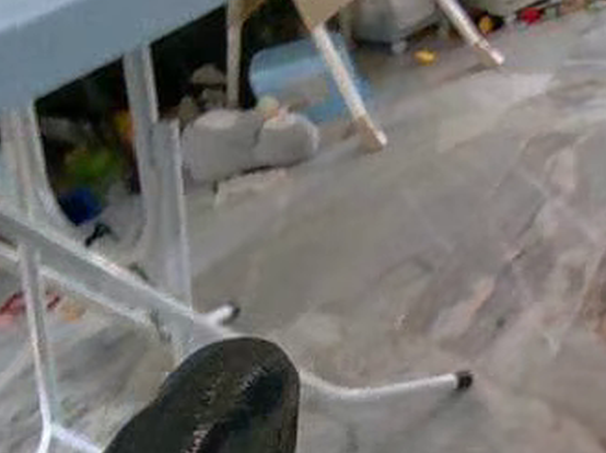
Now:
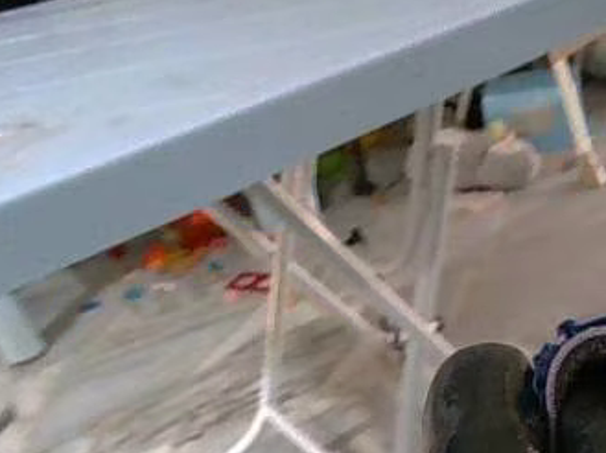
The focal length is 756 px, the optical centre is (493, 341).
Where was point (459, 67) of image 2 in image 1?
[115, 32]
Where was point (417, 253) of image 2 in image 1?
[161, 234]
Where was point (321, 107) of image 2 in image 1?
out of view
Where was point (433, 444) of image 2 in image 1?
on the gripper
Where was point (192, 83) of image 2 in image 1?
out of view
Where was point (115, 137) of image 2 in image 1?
out of view
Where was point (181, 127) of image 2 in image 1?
out of view
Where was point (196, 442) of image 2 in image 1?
out of view
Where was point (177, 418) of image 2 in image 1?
out of view
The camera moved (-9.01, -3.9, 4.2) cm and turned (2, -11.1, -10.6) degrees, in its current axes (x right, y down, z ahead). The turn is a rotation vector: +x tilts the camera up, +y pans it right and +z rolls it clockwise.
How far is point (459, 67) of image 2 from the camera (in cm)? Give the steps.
In image 1: (115, 32)
Lens distortion: small
Without the rotation = (115, 32) rotated by (-2, 11.1, 10.6) degrees = (341, 35)
Parallax in x = 341 − 459 = -118 px
Pixels from centre = 341 − 493 = -152 px
Depth = (focal length × move right − pixels from centre × move ahead) / parallax = (756 × (-9.01) − (-152) × 4.2) / (-118) = (-6811.56 − (-638.4)) / (-118) = -6173.16 / (-118) = 52.3 cm
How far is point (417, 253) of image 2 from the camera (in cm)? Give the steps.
In image 1: (161, 234)
Lens distortion: small
Without the rotation = (161, 234) rotated by (-2, 11.1, 10.6) degrees = (345, 224)
Parallax in x = 345 − 417 = -72 px
Pixels from centre = 345 − 493 = -148 px
Depth = (focal length × move right − pixels from centre × move ahead) / parallax = (756 × (-9.01) − (-148) × 4.2) / (-72) = (-6811.56 − (-621.6)) / (-72) = -6189.96 / (-72) = 86.0 cm
